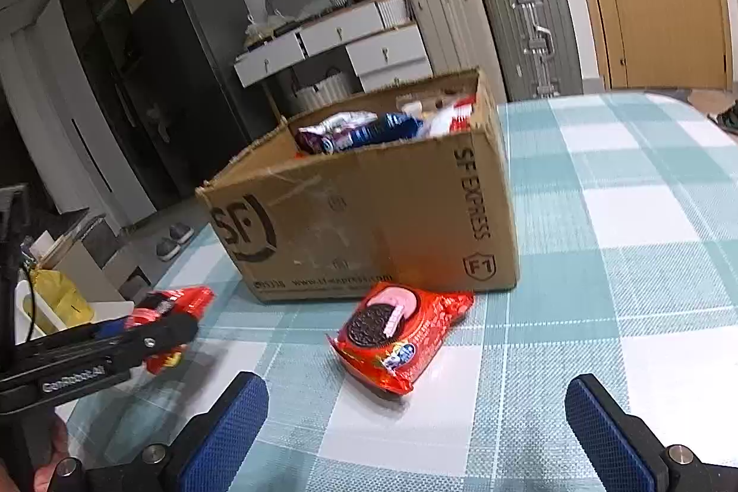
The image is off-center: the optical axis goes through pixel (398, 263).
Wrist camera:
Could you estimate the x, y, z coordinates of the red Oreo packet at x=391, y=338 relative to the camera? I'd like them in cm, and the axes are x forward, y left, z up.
(18.8, 1.2, -3.4)
